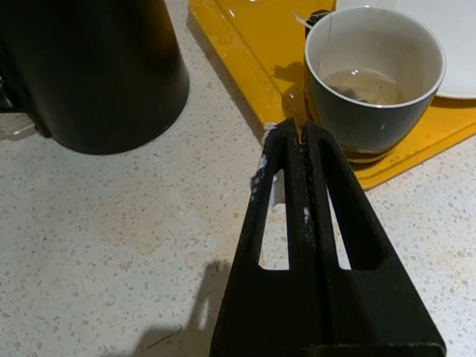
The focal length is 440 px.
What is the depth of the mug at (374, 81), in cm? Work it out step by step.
Physical size ~ 11.1 cm
Endpoints: (373, 161), (375, 8)
Apparent size = sqrt((375 - 373)**2 + (161 - 8)**2) = 153 px
Distance from the camera = focal length * physical size / apparent size = 440 * 11.1 / 153 = 31.9 cm
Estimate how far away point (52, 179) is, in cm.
35.4
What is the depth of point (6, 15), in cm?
25.1
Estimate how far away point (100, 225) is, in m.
0.33
